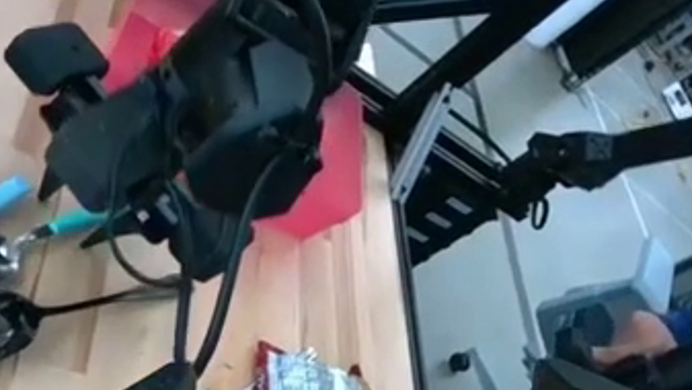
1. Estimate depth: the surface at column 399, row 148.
Approximately 866 millimetres.
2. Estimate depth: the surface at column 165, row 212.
Approximately 413 millimetres.
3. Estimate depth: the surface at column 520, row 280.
Approximately 2906 millimetres.
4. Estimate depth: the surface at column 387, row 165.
Approximately 840 millimetres.
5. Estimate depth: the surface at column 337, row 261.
Approximately 659 millimetres.
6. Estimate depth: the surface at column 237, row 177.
Approximately 334 millimetres.
